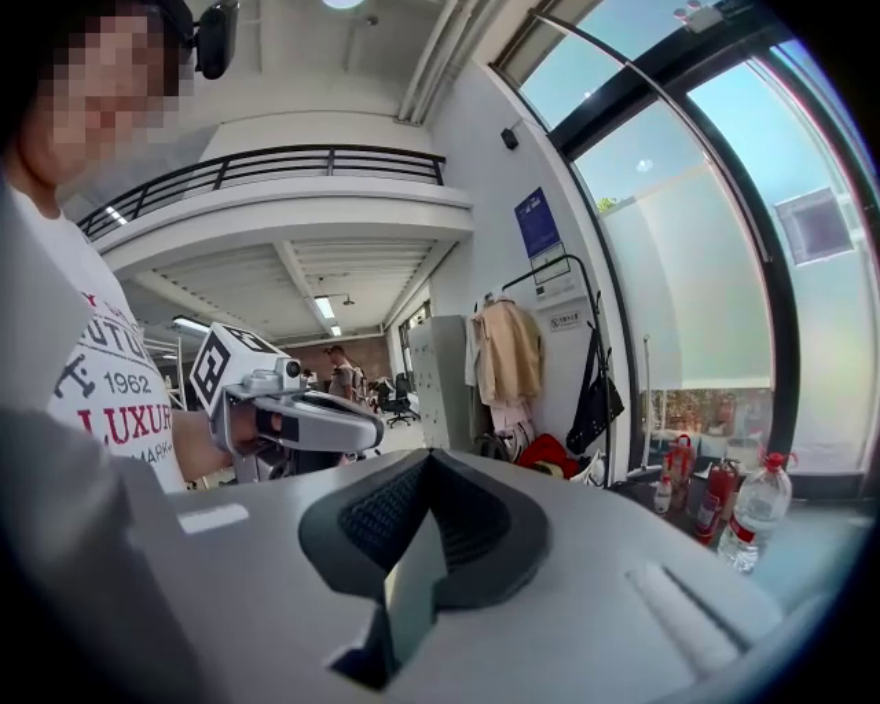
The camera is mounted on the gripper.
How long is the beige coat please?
Best guess, 0.74 m.
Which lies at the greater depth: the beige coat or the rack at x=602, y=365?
The beige coat is deeper.
